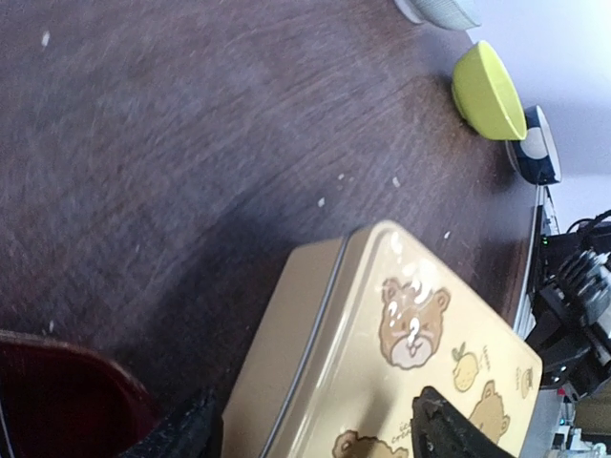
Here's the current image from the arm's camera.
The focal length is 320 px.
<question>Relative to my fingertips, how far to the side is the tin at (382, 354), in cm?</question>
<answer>Right 2.1 centimetres.</answer>
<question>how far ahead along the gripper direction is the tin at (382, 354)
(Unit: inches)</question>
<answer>0.4 inches.</answer>
